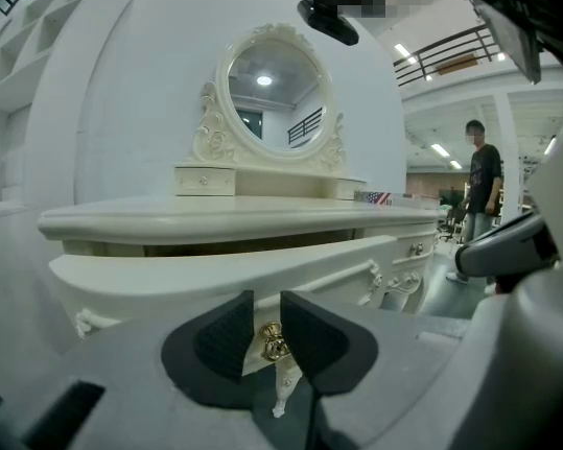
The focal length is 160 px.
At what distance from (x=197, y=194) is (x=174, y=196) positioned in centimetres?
6.7

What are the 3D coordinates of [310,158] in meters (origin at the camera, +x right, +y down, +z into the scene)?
(0.126, -0.280, 0.629)

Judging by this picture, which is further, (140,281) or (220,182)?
(220,182)

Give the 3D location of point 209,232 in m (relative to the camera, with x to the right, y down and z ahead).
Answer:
(-0.068, 0.007, 0.140)

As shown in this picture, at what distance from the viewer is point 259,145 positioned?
1.740ft

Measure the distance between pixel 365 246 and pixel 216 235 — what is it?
15.5 cm

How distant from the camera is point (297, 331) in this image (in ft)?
0.278

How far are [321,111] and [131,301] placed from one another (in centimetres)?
87.9

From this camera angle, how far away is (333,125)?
2.101 feet

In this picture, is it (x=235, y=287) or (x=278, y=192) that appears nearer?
(x=235, y=287)

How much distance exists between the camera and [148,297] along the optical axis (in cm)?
7.5

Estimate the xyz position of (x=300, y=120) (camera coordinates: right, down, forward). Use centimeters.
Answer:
(9.2, -46.8, 62.6)

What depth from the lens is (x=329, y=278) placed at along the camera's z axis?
0.142 metres

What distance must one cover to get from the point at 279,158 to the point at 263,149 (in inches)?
2.70

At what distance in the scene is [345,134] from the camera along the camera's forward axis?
694 mm

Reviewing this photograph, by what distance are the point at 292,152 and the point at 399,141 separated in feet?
3.120

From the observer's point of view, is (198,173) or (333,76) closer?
(198,173)

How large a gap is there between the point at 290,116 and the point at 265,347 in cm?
76.1

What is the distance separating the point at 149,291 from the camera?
0.077 meters

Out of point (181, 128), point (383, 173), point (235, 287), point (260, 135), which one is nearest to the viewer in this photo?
point (235, 287)

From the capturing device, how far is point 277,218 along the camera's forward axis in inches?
6.81

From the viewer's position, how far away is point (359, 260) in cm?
16.1

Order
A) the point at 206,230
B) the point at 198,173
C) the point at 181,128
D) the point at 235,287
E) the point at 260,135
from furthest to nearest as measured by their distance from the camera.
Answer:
the point at 260,135 > the point at 181,128 > the point at 198,173 > the point at 206,230 > the point at 235,287
